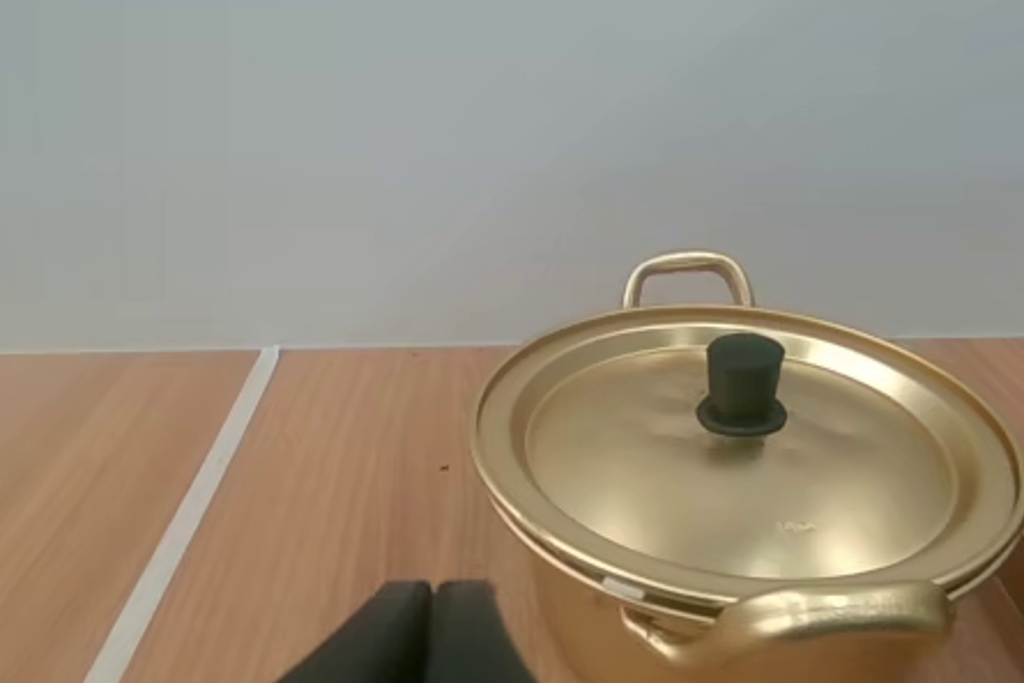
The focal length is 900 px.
Question: Point to the pot, then give the depth in cm.
Answer: (755, 573), 23 centimetres

Question: At which pixel can you see a black knob, and how far away, in cm?
Answer: (744, 385), 27 centimetres

